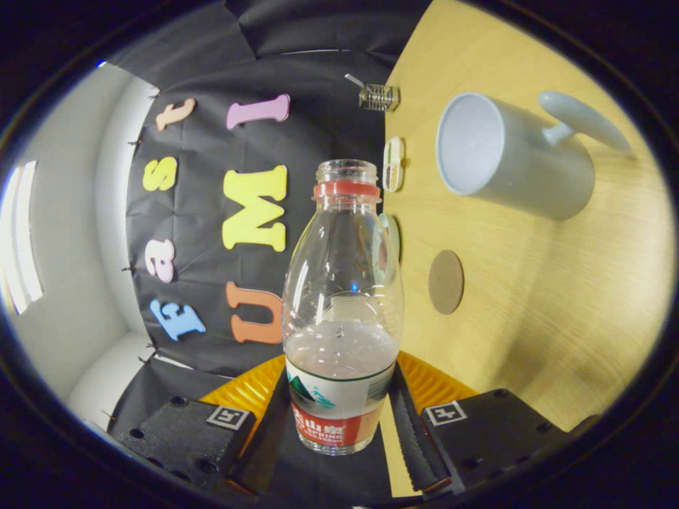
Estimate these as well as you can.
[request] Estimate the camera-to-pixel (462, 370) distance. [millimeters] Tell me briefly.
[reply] Approximately 255 millimeters.
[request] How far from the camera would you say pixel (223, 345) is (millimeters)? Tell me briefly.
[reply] Depth: 967 millimeters.
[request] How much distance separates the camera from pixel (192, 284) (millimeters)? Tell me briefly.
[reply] Depth: 955 millimeters.
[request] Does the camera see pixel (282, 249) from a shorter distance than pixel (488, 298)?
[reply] No
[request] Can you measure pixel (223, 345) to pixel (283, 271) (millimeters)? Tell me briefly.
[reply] My estimate is 582 millimeters.
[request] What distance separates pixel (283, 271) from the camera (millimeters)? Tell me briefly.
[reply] That's 872 millimeters.
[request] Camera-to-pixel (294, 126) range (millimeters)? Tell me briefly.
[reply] Maybe 764 millimeters.
